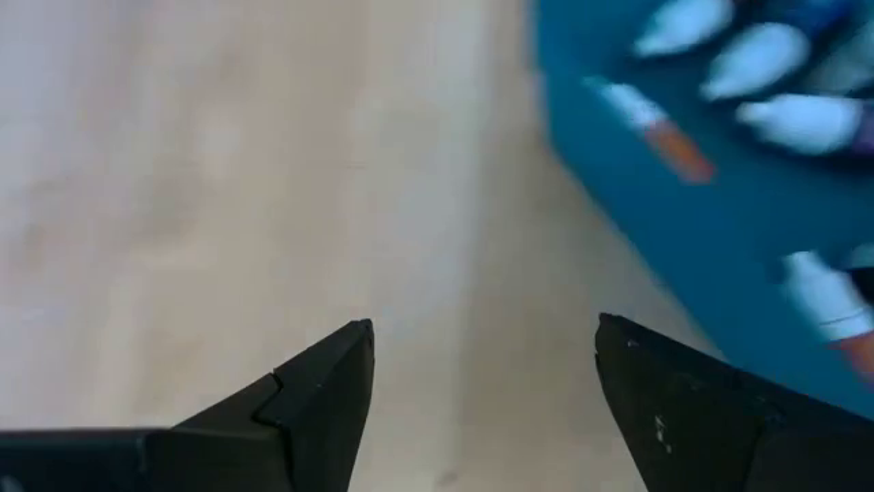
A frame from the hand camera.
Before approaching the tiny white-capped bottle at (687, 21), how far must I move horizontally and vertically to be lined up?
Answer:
7.0 centimeters right and 7.7 centimeters up
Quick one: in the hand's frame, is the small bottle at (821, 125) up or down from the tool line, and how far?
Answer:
4.6 centimeters up
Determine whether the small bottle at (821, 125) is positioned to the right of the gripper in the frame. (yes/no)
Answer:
yes
